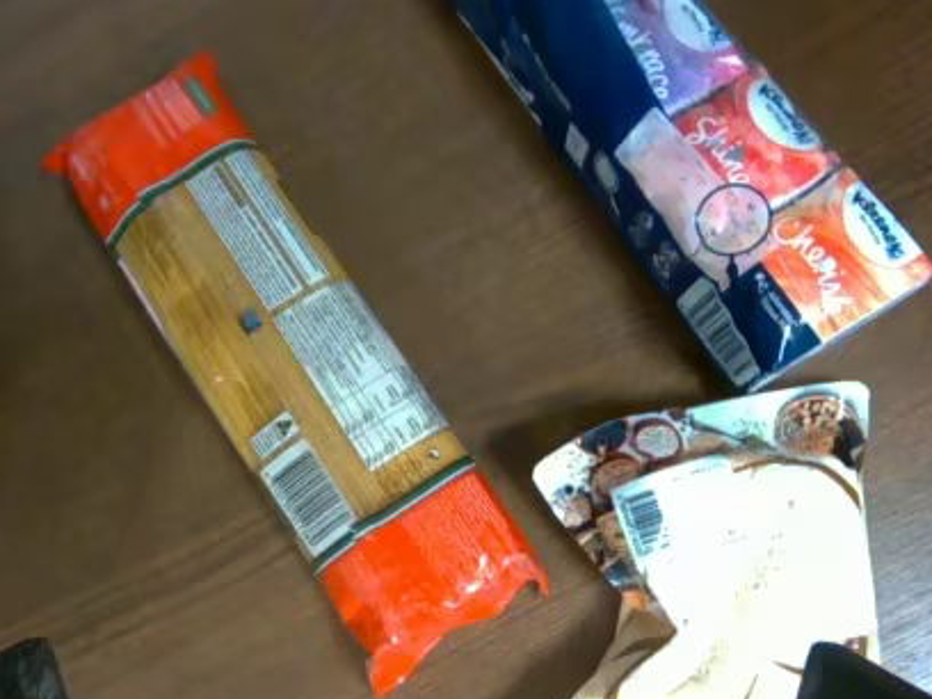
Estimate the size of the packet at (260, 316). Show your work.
True span ≈ 28.1 cm
Endpoints: (124, 103), (457, 626)
Span in the image = √((457 − 124)² + (626 − 103)²) = 620 px
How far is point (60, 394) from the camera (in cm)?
36.4
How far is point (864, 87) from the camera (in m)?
0.349
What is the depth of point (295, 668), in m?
0.334
